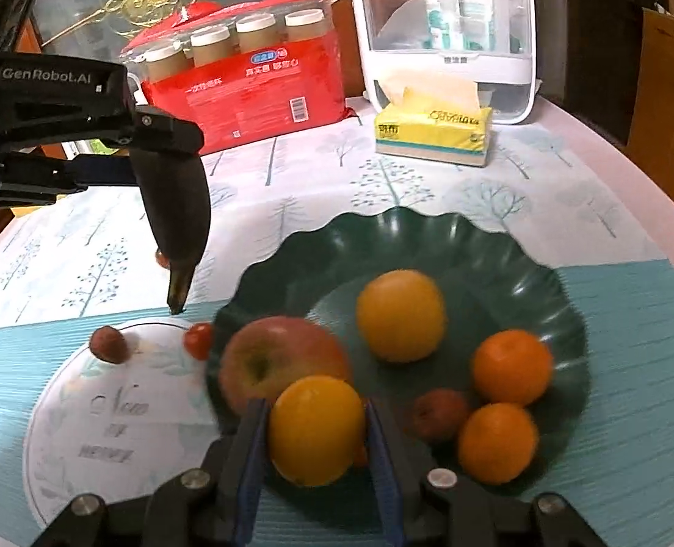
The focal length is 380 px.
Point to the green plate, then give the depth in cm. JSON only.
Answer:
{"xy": [546, 282], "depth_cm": 23.2}

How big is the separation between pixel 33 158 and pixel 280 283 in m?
0.19

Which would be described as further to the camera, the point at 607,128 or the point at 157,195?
the point at 607,128

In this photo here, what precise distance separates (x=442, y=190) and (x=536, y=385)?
251mm

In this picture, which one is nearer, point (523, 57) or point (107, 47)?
point (523, 57)

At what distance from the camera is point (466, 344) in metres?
0.23

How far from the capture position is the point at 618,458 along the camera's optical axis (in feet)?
0.51

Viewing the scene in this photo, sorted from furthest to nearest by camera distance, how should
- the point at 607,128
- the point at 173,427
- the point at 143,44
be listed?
1. the point at 607,128
2. the point at 143,44
3. the point at 173,427

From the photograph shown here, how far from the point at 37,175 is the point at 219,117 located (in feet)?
1.30

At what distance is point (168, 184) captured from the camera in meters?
0.16

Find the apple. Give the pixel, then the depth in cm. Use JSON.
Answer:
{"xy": [278, 361], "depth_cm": 17.1}

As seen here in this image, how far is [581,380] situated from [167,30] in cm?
60.5

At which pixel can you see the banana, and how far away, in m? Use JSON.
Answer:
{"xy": [177, 214], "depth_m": 0.161}

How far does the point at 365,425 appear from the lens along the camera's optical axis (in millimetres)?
110

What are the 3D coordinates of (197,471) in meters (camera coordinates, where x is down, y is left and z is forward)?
(0.044, 0.031, 0.071)

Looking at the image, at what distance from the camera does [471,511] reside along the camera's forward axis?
60mm

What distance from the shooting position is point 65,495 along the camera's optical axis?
0.573ft

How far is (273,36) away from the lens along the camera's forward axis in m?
0.44

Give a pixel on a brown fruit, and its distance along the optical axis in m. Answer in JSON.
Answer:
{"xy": [108, 344], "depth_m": 0.247}

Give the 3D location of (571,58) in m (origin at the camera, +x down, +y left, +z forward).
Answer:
(-1.401, -1.492, 1.731)

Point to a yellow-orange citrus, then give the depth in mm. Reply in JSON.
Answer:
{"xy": [400, 315], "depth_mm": 198}

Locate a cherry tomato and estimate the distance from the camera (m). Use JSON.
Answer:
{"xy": [197, 341], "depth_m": 0.241}

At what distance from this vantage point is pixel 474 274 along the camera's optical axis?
267mm
